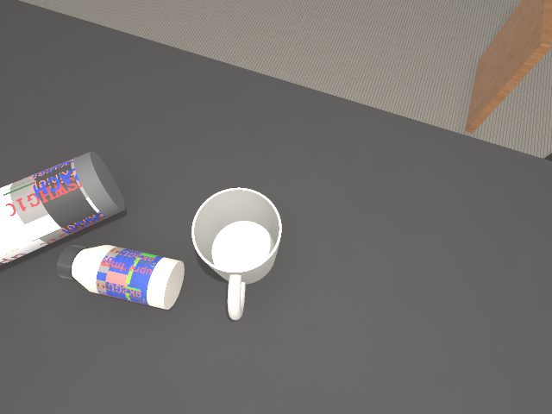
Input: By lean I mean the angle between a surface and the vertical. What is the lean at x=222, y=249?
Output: 90 deg.
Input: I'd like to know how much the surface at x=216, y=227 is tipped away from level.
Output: 86 deg.
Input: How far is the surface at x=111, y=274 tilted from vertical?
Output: 75 deg.
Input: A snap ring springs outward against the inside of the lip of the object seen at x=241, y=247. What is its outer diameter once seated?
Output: 68 millimeters.
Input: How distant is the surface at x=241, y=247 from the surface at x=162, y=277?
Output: 80 millimeters.
